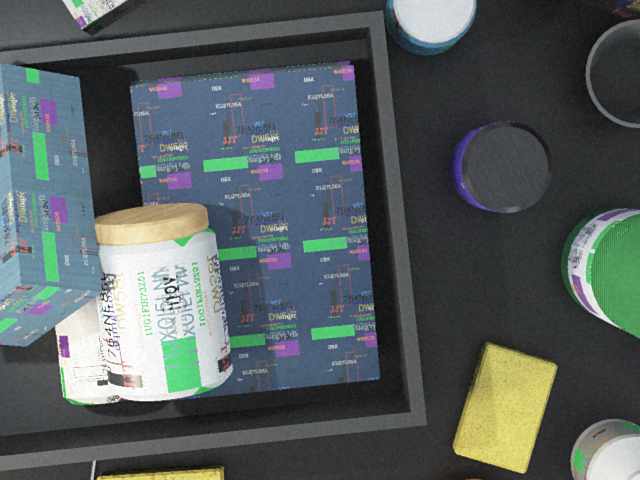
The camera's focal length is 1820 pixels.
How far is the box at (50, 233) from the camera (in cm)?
129.4
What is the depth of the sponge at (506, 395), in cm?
140.9
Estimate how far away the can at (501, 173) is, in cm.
130.0
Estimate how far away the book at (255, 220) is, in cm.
135.8
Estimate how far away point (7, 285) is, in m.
1.226
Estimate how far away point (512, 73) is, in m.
1.423
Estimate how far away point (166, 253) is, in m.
1.244
